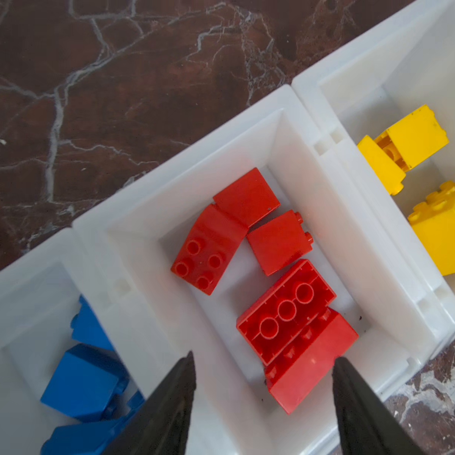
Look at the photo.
Query: For a 20 mm opening, is the blue lego near [89, 380] narrow enough? Yes or no?
Result: No.
Query: Compute the depth of the blue lego near [89, 380] in camera coordinates. No need to be exact.
Result: About 165 mm.
Query: Give the depth of the yellow lego near [413, 139] relative to the camera. No need to be exact.
Result: About 183 mm.
